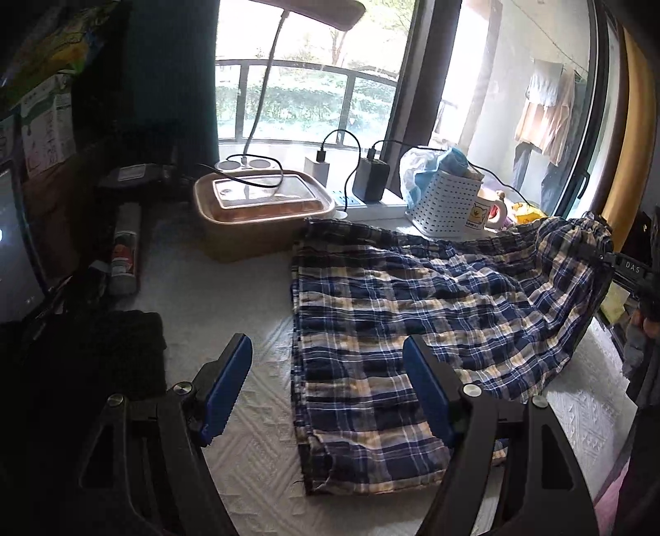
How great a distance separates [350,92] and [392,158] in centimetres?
155.1

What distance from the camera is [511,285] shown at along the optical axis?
0.271 metres

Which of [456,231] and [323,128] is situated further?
[323,128]

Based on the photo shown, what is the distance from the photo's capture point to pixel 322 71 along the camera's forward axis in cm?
139.0

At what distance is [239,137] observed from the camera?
1564 millimetres

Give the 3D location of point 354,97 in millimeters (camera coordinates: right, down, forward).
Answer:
(205, -1332, 1584)

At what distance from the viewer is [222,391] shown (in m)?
0.077

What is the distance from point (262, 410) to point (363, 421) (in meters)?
0.071

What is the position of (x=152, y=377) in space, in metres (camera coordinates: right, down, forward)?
(-0.117, 0.070, 0.129)

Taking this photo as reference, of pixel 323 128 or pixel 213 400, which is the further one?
pixel 323 128

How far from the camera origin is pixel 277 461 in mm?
130

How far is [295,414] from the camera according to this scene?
0.159m

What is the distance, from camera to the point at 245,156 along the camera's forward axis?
0.331 meters

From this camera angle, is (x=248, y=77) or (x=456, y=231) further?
(x=248, y=77)

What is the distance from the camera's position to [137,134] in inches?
8.28

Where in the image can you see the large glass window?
(305, 83)

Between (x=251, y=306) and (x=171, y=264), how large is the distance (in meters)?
0.112

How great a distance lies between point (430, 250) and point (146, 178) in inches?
13.74
